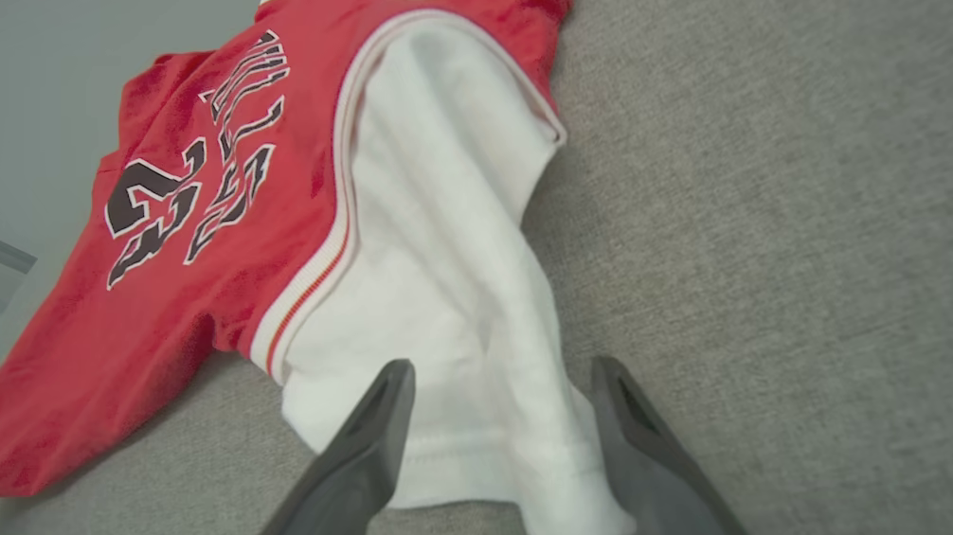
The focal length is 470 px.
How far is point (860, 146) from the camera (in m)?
0.10
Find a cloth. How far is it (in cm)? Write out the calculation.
Pixel: (440, 299)
Edge pixels: (385, 52), (462, 500)
Size in the image = sqrt((462 - 385)^2 + (500 - 52)^2) = 455 px
True size ≈ 11.0 cm
Depth = focal length * true size / size in the image = 470 * 11.0 / 455 = 11.4 cm
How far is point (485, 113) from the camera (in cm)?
10.8
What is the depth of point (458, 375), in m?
0.12
